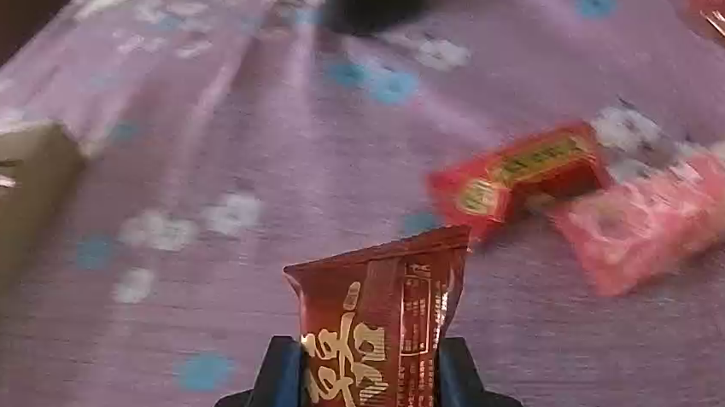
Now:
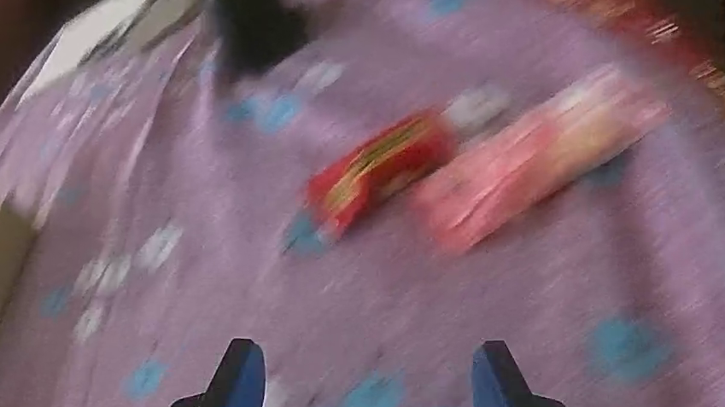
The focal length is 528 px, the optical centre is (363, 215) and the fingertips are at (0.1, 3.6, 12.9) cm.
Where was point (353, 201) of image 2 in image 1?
[489, 213]
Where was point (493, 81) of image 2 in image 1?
[637, 105]
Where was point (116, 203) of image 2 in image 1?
[183, 151]
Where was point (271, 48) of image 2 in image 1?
[381, 12]
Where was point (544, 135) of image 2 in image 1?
[713, 185]
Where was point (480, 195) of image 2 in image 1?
[639, 238]
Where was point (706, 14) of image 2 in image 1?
out of view
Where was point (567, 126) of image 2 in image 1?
out of view
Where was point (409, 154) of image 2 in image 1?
[566, 172]
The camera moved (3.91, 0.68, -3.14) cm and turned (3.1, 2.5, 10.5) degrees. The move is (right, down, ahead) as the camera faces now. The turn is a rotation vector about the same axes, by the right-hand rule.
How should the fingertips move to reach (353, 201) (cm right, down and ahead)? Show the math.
In image 1: (489, 213)
Lens distortion: small
Without the rotation = (489, 213) rotated by (-3.1, -2.5, -10.5) degrees = (465, 221)
Disparity in x = 465 − 353 = 112 px
Pixels from centre = 465 − 363 = 102 px
Depth = (focal length × move right − pixels from centre × move ahead) ÷ disparity = (528 × 3.91 − 102 × (-3.14)) ÷ 112 = (2064.48 − (-320.28)) ÷ 112 = 2384.76 ÷ 112 = 21.3 cm
Right of the camera = (x − centre x) × depth ÷ focal length = (353 − 363) × 21.3 ÷ 528 = -0.4 cm
Down from the camera = (y − centre y) × depth ÷ focal length = (201 − 215) × 21.3 ÷ 528 = -0.6 cm
From the fingertips = (right, down, depth) − fingertips = (-0.4, -0.6, 21.3) − (0.1, 3.6, 12.9) = (-0.5, -4.2, 8.4) cm
Would the fingertips close on that exact spot? no
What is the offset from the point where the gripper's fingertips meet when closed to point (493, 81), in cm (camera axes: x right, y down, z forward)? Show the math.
In image 1: (637, 105)
Lens distortion: too large to triangulate
Depth by eye ≈ 23.3 cm
Right of the camera ≈ 6.0 cm
Down from the camera ≈ -6.2 cm
From the fingertips = (right, down, depth) − fingertips = (6.0, -6.2, 23.3) − (0.1, 3.6, 12.9) = (5.9, -9.8, 10.4) cm
Would the fingertips close on that exact spot? no
